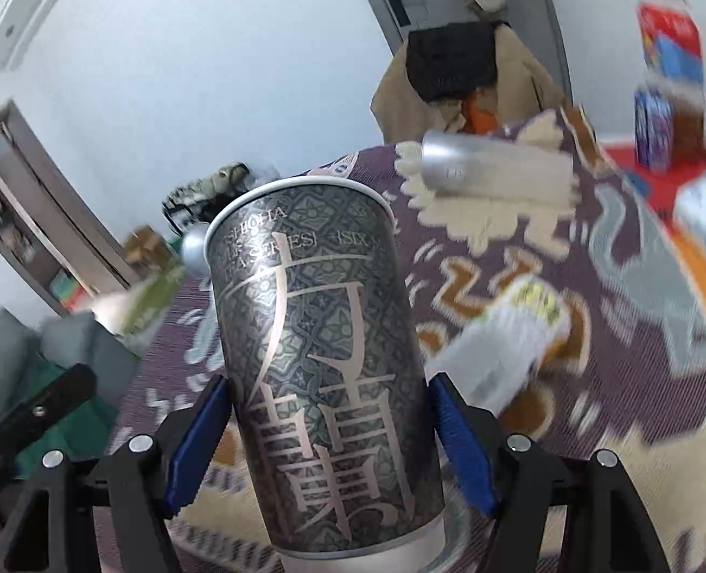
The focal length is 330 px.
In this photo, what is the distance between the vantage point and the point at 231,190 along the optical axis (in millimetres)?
1808

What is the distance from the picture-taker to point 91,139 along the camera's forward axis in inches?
65.86

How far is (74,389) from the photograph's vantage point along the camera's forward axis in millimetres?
118

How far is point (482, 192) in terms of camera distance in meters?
0.386

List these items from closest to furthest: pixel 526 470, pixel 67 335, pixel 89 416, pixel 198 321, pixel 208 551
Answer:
1. pixel 526 470
2. pixel 208 551
3. pixel 198 321
4. pixel 89 416
5. pixel 67 335

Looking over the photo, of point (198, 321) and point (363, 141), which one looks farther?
point (363, 141)

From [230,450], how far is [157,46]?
205.3 cm

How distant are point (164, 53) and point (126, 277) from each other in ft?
6.639

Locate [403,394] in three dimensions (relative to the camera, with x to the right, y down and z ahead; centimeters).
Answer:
(1.6, 3.3, 9.6)

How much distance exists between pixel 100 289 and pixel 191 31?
2656 millimetres

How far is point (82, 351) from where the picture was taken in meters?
1.128

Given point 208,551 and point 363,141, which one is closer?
point 208,551

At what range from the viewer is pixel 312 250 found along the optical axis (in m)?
0.104

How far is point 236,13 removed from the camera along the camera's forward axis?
3.882ft

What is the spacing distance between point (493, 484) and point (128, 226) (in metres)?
3.001

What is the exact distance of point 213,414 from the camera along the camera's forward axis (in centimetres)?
9.3

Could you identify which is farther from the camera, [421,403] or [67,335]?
[67,335]

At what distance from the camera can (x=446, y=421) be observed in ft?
0.317

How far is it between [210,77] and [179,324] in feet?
5.506

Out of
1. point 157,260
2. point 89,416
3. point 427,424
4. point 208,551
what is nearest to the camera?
point 427,424

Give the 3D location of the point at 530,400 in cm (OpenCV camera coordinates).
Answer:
(13.6, 8.5, 21.6)

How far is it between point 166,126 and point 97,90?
2.076ft

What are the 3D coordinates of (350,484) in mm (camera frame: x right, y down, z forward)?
(0, 55, 82)
